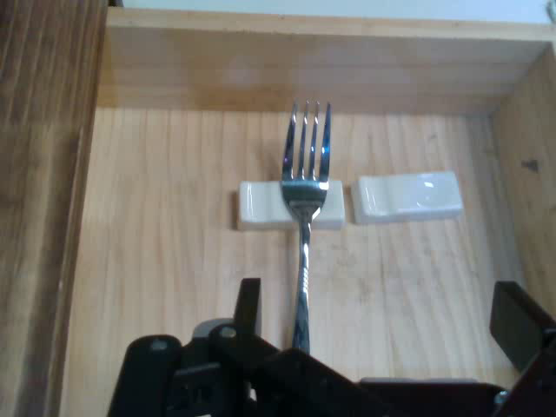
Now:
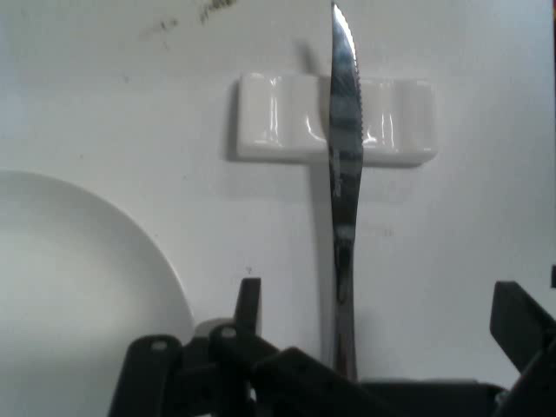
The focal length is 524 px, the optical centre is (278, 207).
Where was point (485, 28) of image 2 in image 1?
out of view
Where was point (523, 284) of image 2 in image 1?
out of view
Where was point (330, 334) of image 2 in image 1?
out of view
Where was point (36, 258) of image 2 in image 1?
out of view
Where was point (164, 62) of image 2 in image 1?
out of view
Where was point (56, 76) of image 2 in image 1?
out of view
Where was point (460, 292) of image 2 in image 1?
out of view
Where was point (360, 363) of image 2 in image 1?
out of view
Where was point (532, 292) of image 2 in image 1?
out of view
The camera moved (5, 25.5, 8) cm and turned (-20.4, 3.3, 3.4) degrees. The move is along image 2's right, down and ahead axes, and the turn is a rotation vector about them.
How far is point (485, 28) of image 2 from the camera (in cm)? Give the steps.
Match in image 1: out of view, so can't triangulate
Depth ≈ 30.6 cm
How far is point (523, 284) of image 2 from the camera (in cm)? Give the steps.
Match in image 1: out of view, so can't triangulate
Depth ≈ 29.3 cm
